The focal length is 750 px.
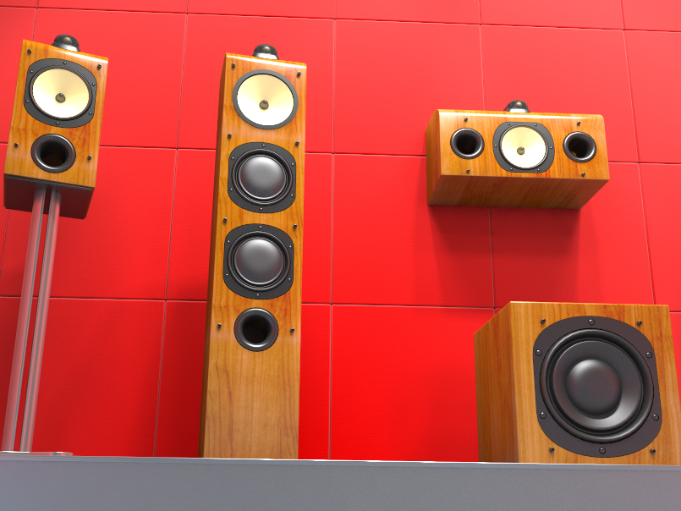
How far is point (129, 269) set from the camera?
2.27 m

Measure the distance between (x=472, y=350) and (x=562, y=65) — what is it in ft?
3.43

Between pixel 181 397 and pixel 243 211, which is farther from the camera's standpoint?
pixel 181 397

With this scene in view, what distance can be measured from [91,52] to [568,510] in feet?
6.62

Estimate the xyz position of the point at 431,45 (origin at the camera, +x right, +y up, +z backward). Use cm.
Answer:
(31, 71, -257)

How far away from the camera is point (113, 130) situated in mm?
2404

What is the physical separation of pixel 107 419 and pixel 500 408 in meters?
1.12

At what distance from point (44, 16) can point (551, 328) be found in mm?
1942

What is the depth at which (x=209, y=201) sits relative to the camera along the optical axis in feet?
7.71

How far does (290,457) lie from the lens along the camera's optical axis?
1608mm

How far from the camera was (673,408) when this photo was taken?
161cm

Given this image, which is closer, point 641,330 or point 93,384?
point 641,330

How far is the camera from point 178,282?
2.26 metres

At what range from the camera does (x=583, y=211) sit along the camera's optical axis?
2.42 metres

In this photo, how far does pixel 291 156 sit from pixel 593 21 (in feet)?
4.61

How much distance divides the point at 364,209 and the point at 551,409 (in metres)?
0.99

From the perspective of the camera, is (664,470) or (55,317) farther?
(55,317)

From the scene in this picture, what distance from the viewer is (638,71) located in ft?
8.49

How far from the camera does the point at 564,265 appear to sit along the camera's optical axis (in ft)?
7.73

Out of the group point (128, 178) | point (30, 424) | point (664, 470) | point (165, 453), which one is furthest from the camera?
point (128, 178)

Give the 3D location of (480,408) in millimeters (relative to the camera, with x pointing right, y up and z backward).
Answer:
(355, -386, -1890)

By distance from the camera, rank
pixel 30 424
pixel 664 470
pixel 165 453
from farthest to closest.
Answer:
pixel 165 453 → pixel 30 424 → pixel 664 470

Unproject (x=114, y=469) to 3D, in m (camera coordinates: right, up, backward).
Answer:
(-0.41, -0.39, -1.34)
